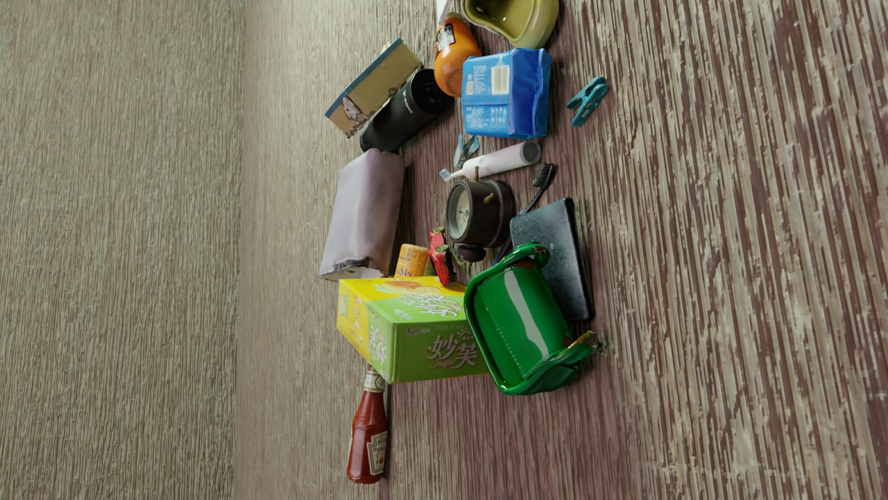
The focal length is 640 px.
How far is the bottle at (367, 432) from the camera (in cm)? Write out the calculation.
Edges: (376, 370), (363, 483)
Actual span ~ 18.8 cm
Span in the image = sqrt((376 - 363)**2 + (483 - 370)**2) = 114 px
Depth = focal length * actual span / span in the image = 640 * 18.8 / 114 = 105.5 cm
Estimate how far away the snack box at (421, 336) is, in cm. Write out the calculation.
Edges: (338, 329), (471, 330)
Actual span ~ 16.0 cm
Span in the image = sqrt((471 - 338)**2 + (330 - 329)**2) = 133 px
Depth = focal length * actual span / span in the image = 640 * 16.0 / 133 = 77.0 cm
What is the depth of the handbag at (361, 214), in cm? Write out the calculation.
Edges: (378, 149), (352, 278)
Actual span ~ 21.3 cm
Span in the image = sqrt((378 - 352)**2 + (278 - 149)**2) = 132 px
Depth = focal length * actual span / span in the image = 640 * 21.3 / 132 = 103.3 cm
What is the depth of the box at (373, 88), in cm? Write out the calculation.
Edges: (411, 50), (336, 126)
Actual span ~ 16.7 cm
Span in the image = sqrt((411 - 336)**2 + (126 - 50)**2) = 107 px
Depth = focal length * actual span / span in the image = 640 * 16.7 / 107 = 99.9 cm
